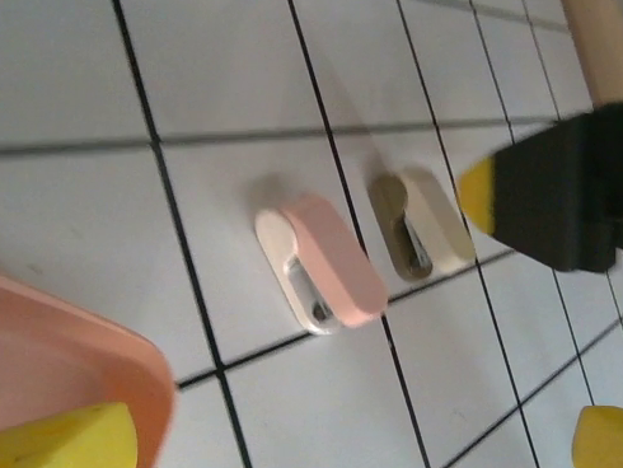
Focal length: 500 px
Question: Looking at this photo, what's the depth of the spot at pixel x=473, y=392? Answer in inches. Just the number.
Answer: 12.0

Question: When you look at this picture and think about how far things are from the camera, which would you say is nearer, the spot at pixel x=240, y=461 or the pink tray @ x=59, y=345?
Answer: pink tray @ x=59, y=345

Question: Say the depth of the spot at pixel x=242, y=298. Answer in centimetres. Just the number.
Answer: 22.7

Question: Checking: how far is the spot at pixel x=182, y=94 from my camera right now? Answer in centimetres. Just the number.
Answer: 23.3

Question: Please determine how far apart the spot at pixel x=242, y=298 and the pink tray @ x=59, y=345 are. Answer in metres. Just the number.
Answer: 0.077

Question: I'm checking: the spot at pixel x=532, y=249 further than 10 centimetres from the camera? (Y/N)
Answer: Y.

